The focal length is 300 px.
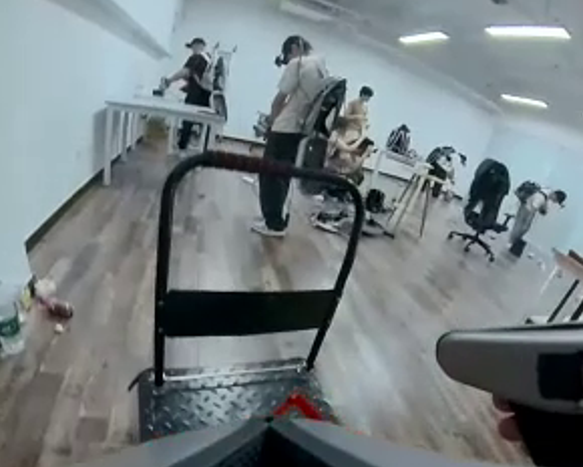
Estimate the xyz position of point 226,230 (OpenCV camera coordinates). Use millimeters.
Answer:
(-482, -27, 2202)

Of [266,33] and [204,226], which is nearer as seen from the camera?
[204,226]

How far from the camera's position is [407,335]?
5.295 ft

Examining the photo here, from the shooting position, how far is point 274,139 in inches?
84.27

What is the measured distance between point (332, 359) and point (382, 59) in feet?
18.357

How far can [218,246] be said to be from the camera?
1.947 m

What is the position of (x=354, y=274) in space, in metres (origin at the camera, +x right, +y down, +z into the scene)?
(0.452, 0.288, 2.118)

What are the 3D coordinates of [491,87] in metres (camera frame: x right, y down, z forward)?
(3.983, -2.957, 5.300)

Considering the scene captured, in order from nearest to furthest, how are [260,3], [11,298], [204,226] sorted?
[11,298] → [204,226] → [260,3]

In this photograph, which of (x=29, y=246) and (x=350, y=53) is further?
(x=350, y=53)

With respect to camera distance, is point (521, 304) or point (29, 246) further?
point (521, 304)

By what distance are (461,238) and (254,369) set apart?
4135mm

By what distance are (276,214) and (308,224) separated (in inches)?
22.50

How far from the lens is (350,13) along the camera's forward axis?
479.1 centimetres

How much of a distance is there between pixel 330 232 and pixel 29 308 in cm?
230.9

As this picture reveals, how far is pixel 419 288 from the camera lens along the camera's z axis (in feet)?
7.239

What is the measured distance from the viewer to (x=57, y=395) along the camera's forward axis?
723mm

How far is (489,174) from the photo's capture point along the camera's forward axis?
318.3cm

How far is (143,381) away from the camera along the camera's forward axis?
735 millimetres

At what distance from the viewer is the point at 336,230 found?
2791 mm

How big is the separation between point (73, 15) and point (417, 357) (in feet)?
9.019

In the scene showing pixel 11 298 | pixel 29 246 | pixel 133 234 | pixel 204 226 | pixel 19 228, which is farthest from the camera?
pixel 204 226

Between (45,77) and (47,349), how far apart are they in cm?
138.1
